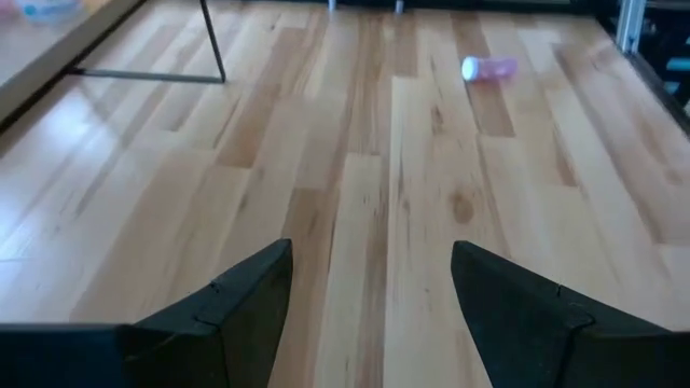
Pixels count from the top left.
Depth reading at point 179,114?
Somewhere near 383 millimeters.
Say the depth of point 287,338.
Maybe 236 millimeters.
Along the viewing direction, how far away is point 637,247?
It's about 283 millimeters away.
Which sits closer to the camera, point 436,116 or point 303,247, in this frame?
Point 303,247, it seems.
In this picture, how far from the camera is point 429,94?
412 millimeters or so.
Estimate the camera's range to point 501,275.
Maybe 81 millimeters.
